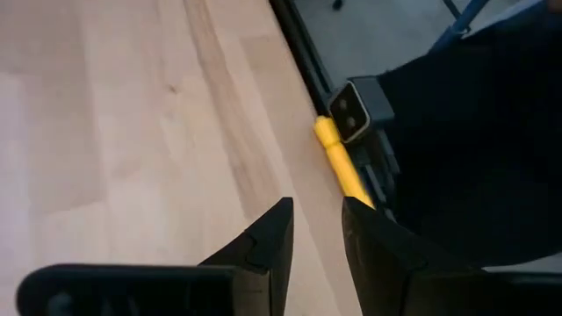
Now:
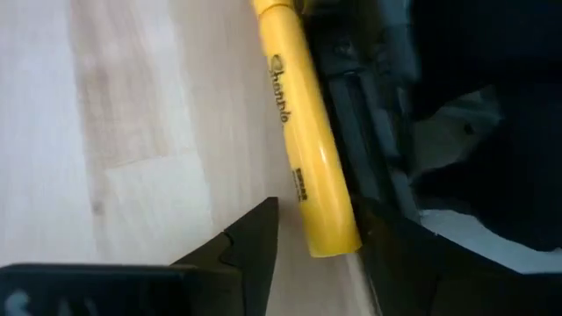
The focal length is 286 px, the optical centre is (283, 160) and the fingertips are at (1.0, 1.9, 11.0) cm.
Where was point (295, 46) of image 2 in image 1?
[344, 157]
